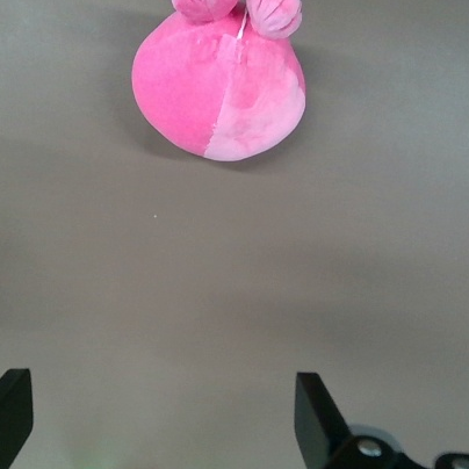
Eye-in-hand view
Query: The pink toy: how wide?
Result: 16.9 centimetres
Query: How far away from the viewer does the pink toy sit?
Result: 41.6 centimetres
